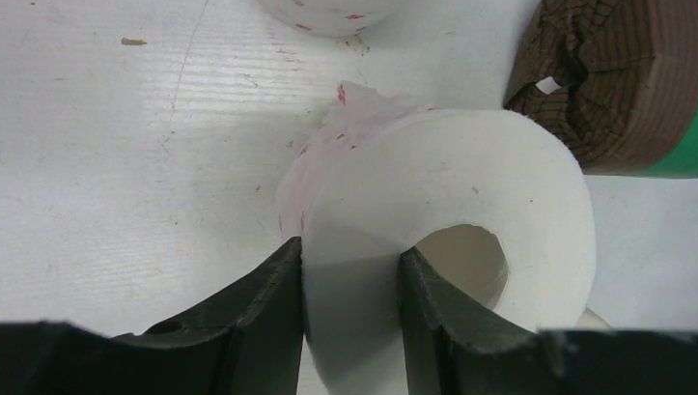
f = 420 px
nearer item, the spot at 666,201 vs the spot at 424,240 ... the spot at 424,240
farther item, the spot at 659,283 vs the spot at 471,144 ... the spot at 659,283
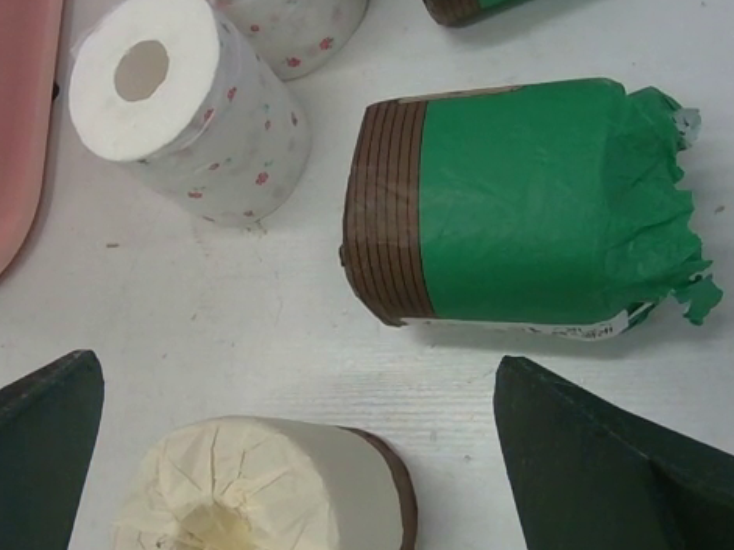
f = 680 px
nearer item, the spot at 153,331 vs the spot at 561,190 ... the spot at 561,190
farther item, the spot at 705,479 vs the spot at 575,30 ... the spot at 575,30
